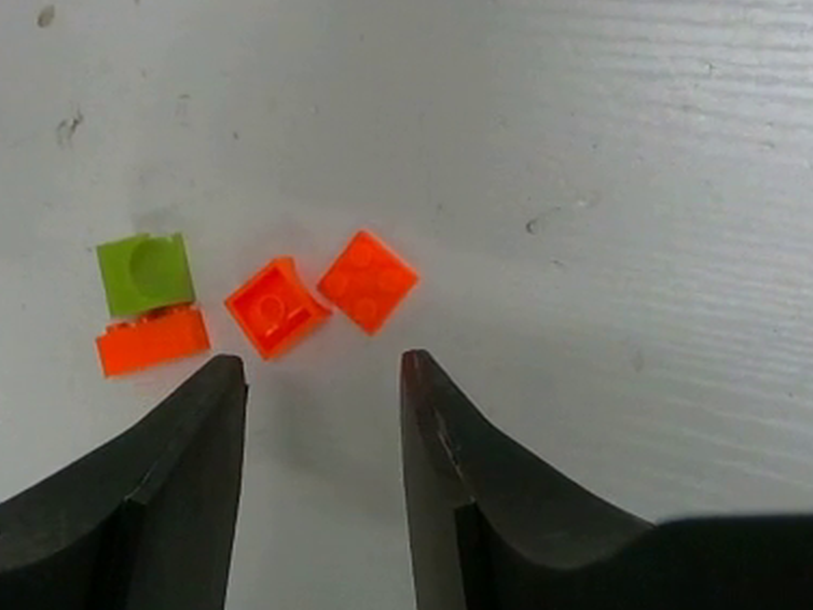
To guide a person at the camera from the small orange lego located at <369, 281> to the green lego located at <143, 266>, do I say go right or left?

Left

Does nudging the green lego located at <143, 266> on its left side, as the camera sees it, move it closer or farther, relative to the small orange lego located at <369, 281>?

Closer

